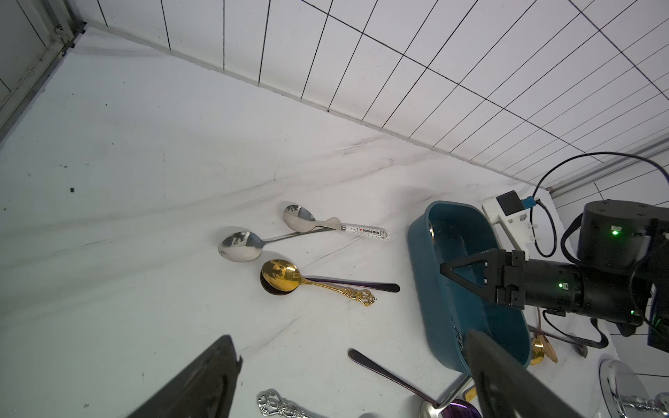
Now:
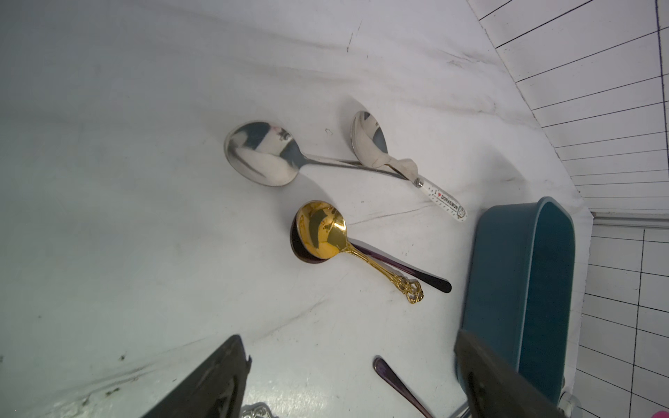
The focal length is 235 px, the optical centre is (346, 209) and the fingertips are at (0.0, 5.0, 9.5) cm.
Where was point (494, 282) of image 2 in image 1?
[424, 271]
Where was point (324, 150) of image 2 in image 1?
[274, 233]
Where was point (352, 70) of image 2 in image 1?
[280, 187]
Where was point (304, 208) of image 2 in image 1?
[263, 266]
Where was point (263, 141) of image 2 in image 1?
[236, 241]
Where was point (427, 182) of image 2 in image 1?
[350, 225]
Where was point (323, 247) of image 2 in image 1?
[285, 284]
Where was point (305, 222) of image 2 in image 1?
[267, 274]
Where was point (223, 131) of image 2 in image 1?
[215, 245]
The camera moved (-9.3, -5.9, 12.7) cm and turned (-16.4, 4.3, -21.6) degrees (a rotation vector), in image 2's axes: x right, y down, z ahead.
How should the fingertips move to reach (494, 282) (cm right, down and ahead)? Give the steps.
Same point in image 1: (424, 271)
Lens distortion: small
Without the rotation = (424, 271) rotated by (16.4, -4.3, 21.6) degrees = (388, 223)
Shift in x = 388 − 494 = -106 px
Pixels from centre = 388 − 346 = 42 px
Depth = (focal length × move right − pixels from centre × move ahead) ÷ shift = (235 × (-9.3) − 42 × 12.7) ÷ (-106) = (-2185.5 − 533.4) ÷ (-106) = -2718.9 ÷ (-106) = 25.7 cm
Right of the camera ≈ 16.1 cm
Down from the camera ≈ 7.4 cm
From the fingertips = (right, down, depth) − fingertips = (16.1, 7.4, 25.7) − (0.0, 5.0, 9.5) = (16.1, 2.4, 16.2) cm
Between the fingers? no
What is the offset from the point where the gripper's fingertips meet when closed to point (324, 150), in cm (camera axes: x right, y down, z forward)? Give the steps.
Same point in image 1: (274, 233)
Lens distortion: small
Without the rotation = (274, 233) rotated by (16.4, -4.3, 21.6) degrees = (261, 133)
Shift in x = 261 − 324 = -63 px
Pixels from centre = 261 − 346 = -85 px
Depth = (focal length × move right − pixels from centre × move ahead) ÷ shift = (235 × (-9.3) − (-85) × 12.7) ÷ (-63) = (-2185.5 − (-1079.5)) ÷ (-63) = -1106 ÷ (-63) = 17.6 cm
Right of the camera ≈ -1.6 cm
Down from the camera ≈ -4.2 cm
From the fingertips = (right, down, depth) − fingertips = (-1.6, -4.2, 17.6) − (0.0, 5.0, 9.5) = (-1.6, -9.2, 8.1) cm
Between the fingers? no
